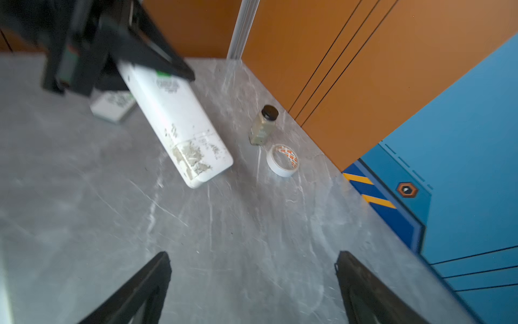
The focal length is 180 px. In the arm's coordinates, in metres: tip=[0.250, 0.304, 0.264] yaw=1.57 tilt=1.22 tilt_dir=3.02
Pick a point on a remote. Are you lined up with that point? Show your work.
Remote: at (179, 126)
Going straight down, the gripper lands at: (197, 307)
Offset right in the image ≈ -0.058 m
Offset up in the image ≈ 0.093 m
Image right, in the arm's axes = (cos(yaw), sin(yaw)) = (cos(1.57), sin(1.57)) = (0.001, 1.000)
Image up, in the arm's axes = (-sin(yaw), cos(yaw)) = (-1.000, 0.001)
Move = offset right · image right + offset up · image up = -0.058 · (0.001, 1.000) + 0.093 · (-1.000, 0.001) = (-0.093, -0.058) m
Target = tip + move = (0.250, 0.304) + (-0.093, -0.058) = (0.157, 0.246) m
Length of the move = √((-0.093)² + (-0.058)²) = 0.110 m
Lined up (within 0.02 m)? 0.110 ≥ 0.02, so no
